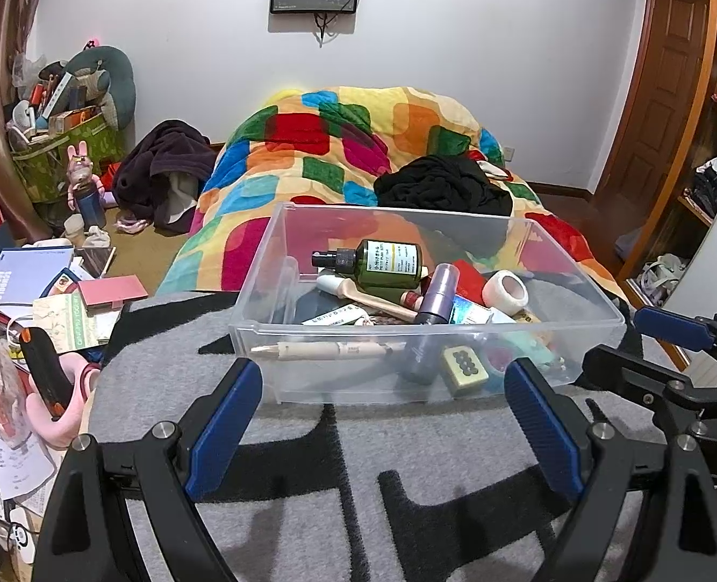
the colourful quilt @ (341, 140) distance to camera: 74.2 cm
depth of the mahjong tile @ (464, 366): 18.5 cm
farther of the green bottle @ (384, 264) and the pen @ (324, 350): the green bottle
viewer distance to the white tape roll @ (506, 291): 27.1 cm
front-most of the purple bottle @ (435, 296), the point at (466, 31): the purple bottle @ (435, 296)
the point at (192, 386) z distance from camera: 19.9 cm
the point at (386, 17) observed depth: 117.8 cm
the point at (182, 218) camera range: 78.7 cm
